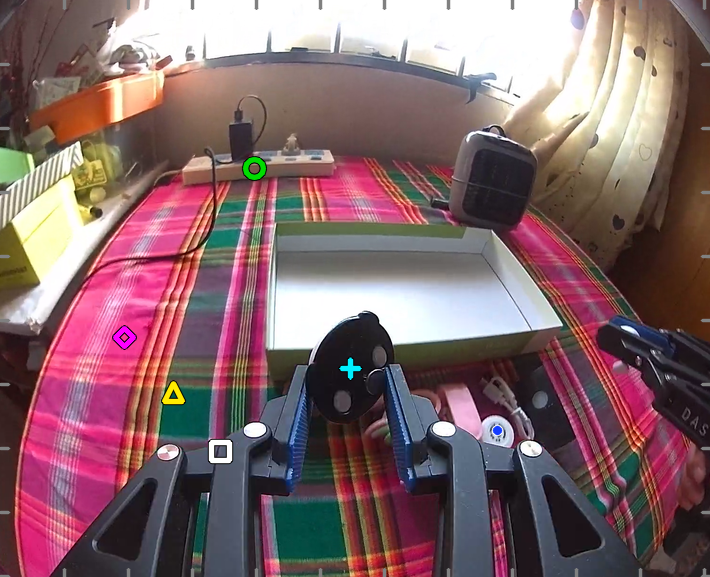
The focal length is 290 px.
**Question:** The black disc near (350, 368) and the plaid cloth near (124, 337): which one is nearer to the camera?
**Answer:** The black disc.

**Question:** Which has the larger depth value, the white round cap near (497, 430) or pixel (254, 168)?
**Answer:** Pixel (254, 168).

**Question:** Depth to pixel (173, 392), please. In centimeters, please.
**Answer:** Around 16.7 cm.

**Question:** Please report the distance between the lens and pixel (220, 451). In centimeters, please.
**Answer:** Around 6.1 cm.

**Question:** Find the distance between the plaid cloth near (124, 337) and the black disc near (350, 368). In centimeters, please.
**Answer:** Around 20.7 cm.

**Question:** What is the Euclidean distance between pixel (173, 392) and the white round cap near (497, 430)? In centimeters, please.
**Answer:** Around 21.9 cm.

